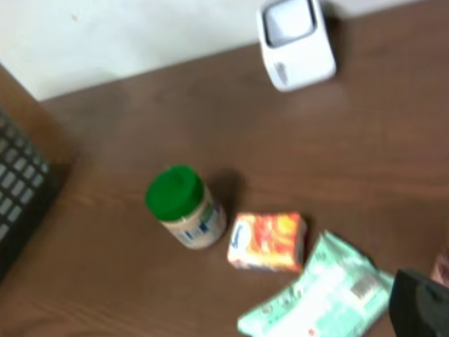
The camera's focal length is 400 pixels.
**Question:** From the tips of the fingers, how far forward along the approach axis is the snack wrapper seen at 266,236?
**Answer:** 25.9cm.

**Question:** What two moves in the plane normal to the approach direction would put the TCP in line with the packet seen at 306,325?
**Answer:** Right 9.9cm / down 17.8cm.

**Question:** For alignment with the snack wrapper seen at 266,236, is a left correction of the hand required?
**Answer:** No.

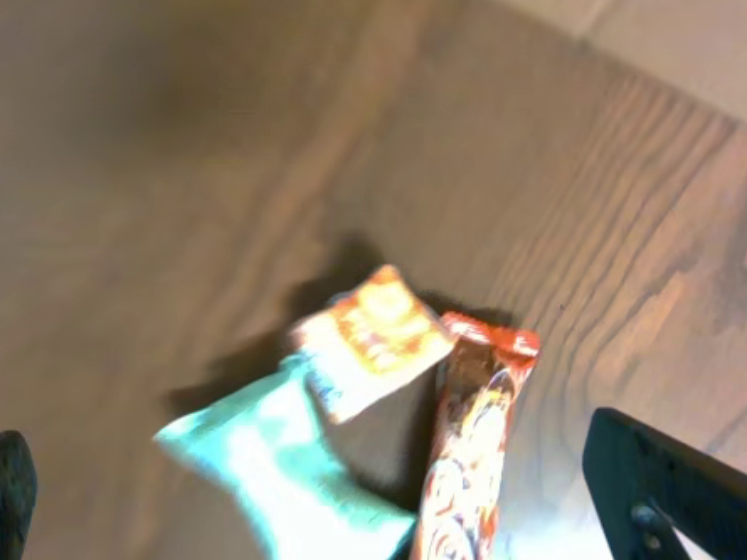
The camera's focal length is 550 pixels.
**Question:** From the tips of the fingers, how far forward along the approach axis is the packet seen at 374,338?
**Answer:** 16.7cm.

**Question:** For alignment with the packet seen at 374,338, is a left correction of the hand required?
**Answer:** No.

